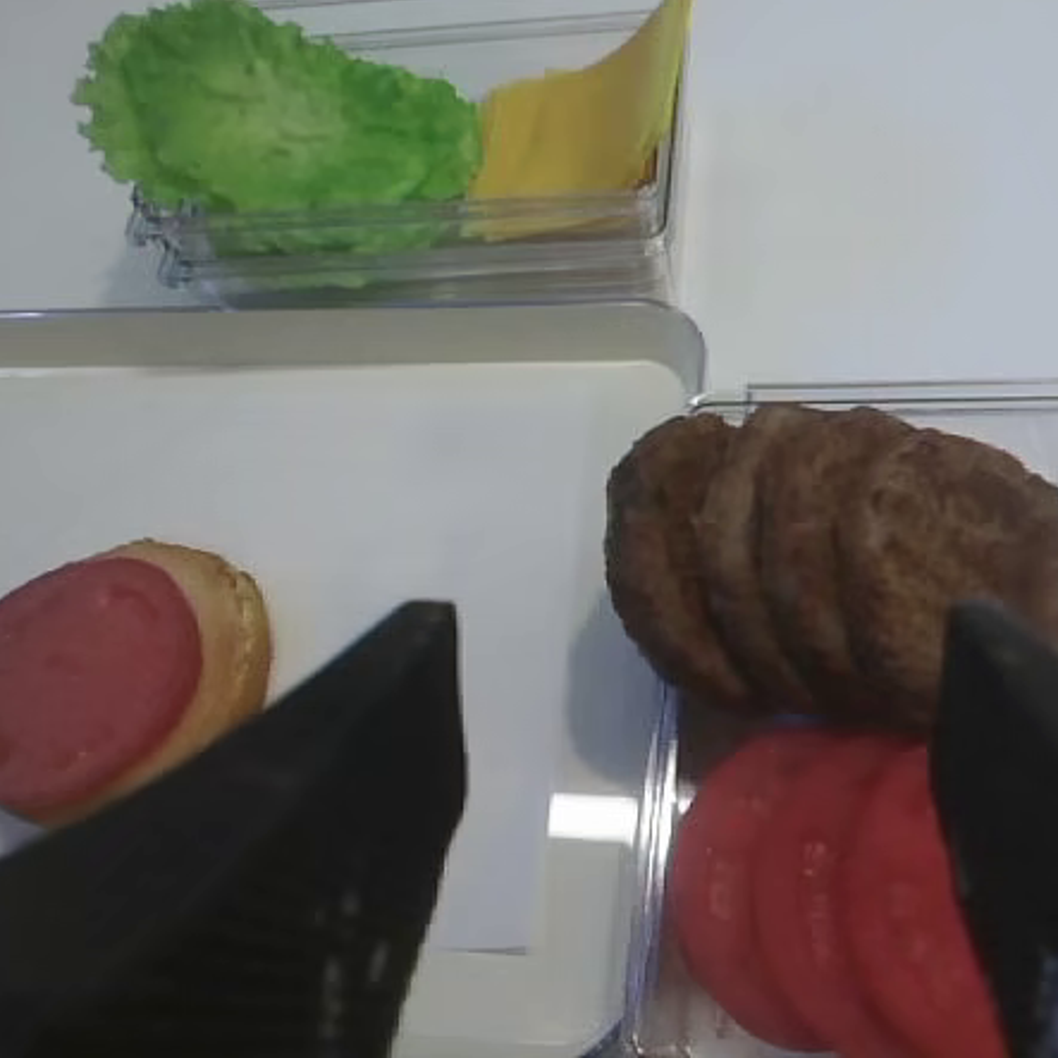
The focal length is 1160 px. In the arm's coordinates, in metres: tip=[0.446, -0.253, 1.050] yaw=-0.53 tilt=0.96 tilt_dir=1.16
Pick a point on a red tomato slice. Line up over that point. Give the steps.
Red tomato slice: pixel (906, 932)
Spot straight below the gripper: (835, 988)
Error right in the picture ≈ 0.018 m
Error up in the picture ≈ 0.012 m
Picture right, in the arm's axes = (cos(yaw), sin(yaw)) = (cos(-0.53), sin(-0.53)) = (0.863, -0.506)
Picture up, in the arm's axes = (-sin(yaw), cos(yaw)) = (0.506, 0.863)
Move = error right * picture right + error up * picture up = 0.018 * (0.863, -0.506) + 0.012 * (0.506, 0.863) = (0.022, 0.001) m
Target = tip + move = (0.446, -0.253) + (0.022, 0.001) = (0.468, -0.252) m
Length of the move = sqrt(0.022^2 + 0.001^2) = 0.022 m
Lined up already (within 0.02 m)? 0.022 >= 0.02, so no
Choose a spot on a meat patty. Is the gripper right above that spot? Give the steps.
Meat patty: pixel (657, 486)
Spot straight below the gripper: (835, 988)
Error right in the picture ≈ -0.037 m
Error up in the picture ≈ 0.121 m
Picture right, in the arm's axes = (cos(yaw), sin(yaw)) = (cos(-0.53), sin(-0.53)) = (0.863, -0.506)
Picture up, in the arm's axes = (-sin(yaw), cos(yaw)) = (0.506, 0.863)
Move = error right * picture right + error up * picture up = -0.037 * (0.863, -0.506) + 0.121 * (0.506, 0.863) = (0.029, 0.123) m
Target = tip + move = (0.446, -0.253) + (0.029, 0.123) = (0.475, -0.130) m
Length of the move = sqrt(0.029^2 + 0.123^2) = 0.126 m
Lined up (within 0.02 m)? 0.126 >= 0.02, so no
